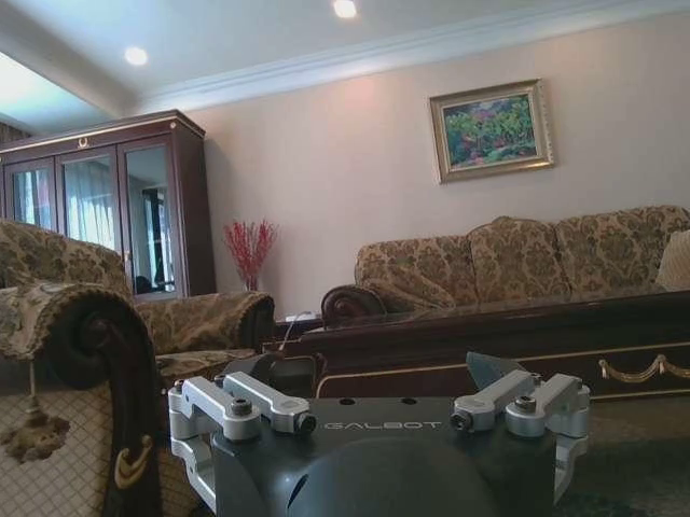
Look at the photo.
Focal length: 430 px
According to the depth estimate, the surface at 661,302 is 82 cm from the camera.
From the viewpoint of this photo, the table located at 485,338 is 89 cm away.
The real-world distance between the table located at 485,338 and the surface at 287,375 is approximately 231 cm.
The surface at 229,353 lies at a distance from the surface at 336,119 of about 226 cm.
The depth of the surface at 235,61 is 317 cm.
